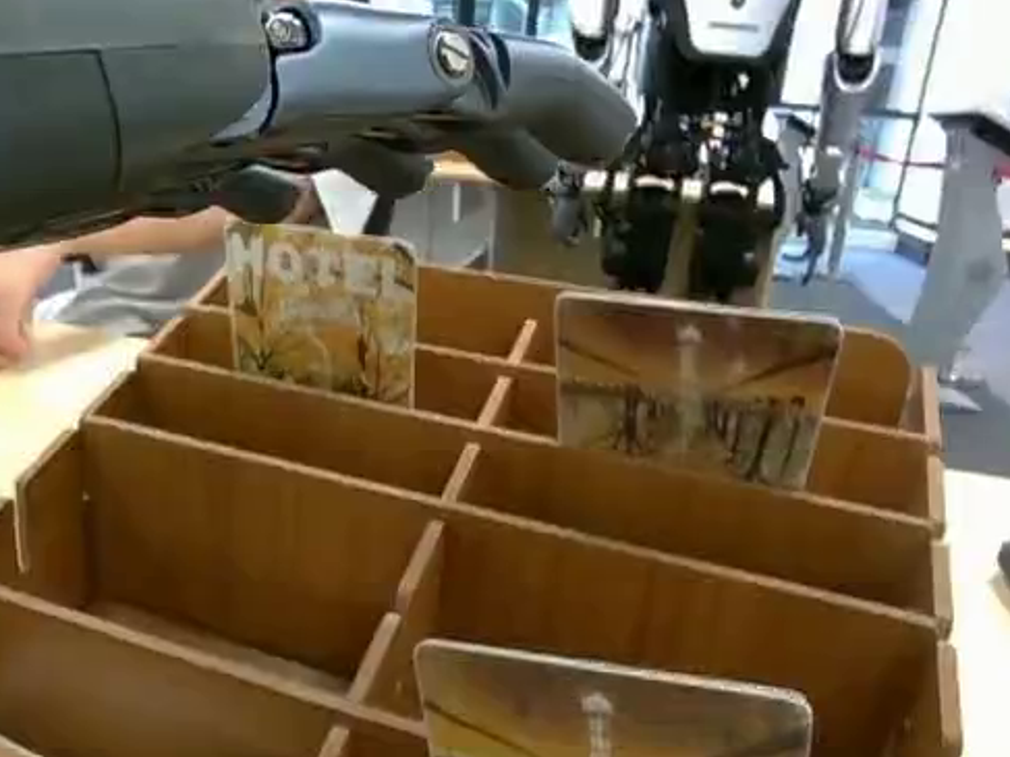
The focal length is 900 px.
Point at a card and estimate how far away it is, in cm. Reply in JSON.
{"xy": [693, 380], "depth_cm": 18.1}
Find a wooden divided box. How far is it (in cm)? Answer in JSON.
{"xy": [131, 691], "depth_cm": 17.3}
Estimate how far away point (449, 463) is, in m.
0.208
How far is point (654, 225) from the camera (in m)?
2.290
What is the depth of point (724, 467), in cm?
19.0
